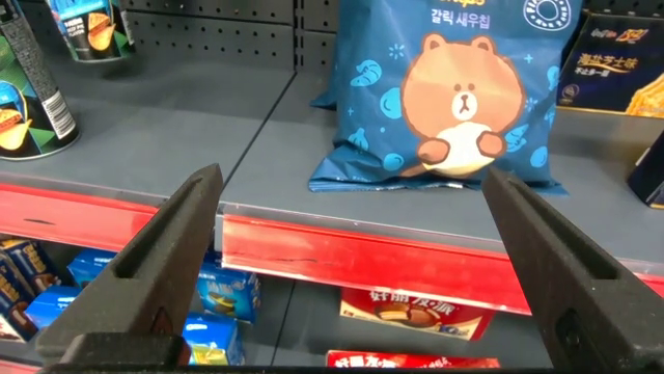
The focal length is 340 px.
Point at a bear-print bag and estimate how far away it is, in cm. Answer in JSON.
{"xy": [441, 92], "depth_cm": 21.0}
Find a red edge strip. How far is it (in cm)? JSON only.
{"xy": [347, 259], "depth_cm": 23.2}
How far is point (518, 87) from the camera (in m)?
0.217
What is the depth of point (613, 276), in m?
0.076
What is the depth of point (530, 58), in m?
0.218
